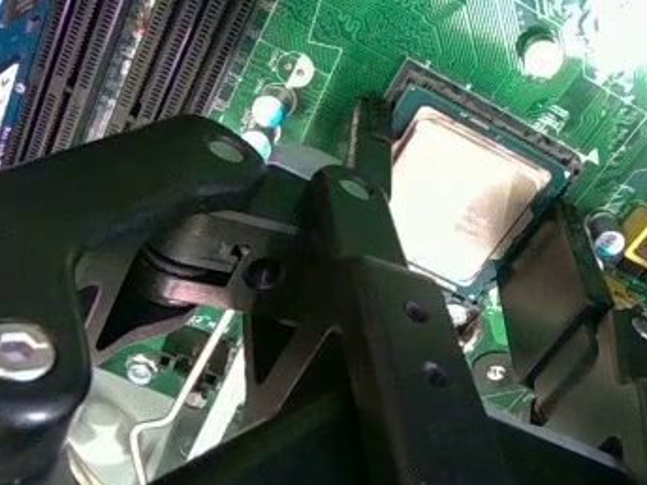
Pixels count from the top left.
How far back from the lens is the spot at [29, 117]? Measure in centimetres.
15.0

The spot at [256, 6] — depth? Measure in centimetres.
13.9

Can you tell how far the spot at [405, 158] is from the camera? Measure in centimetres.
14.5

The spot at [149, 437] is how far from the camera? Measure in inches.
8.4

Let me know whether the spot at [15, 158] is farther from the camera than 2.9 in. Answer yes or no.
yes

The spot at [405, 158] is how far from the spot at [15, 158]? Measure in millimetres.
78

